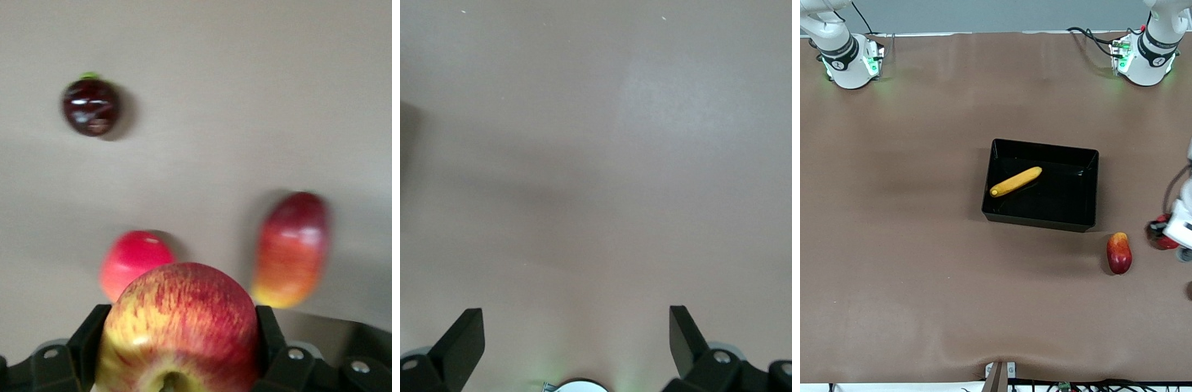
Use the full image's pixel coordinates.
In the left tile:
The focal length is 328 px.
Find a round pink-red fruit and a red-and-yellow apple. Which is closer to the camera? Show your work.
Round pink-red fruit: at (134, 257), depth ≈ 31.2 cm
Red-and-yellow apple: at (179, 337), depth ≈ 11.8 cm
Comparison: 11.8 < 31.2
Closer: red-and-yellow apple
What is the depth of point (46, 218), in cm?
39.2
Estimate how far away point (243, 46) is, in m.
0.344
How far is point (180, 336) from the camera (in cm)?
11.9
